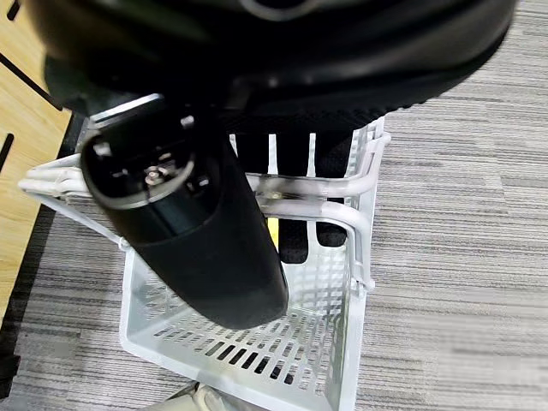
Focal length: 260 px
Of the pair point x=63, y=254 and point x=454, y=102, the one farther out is point x=454, y=102.
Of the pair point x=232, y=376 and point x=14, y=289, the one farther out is point x=14, y=289.
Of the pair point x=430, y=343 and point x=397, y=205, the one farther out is point x=397, y=205.
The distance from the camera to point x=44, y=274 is fifty-eight centimetres.
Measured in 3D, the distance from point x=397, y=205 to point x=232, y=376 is fifty-one centimetres.
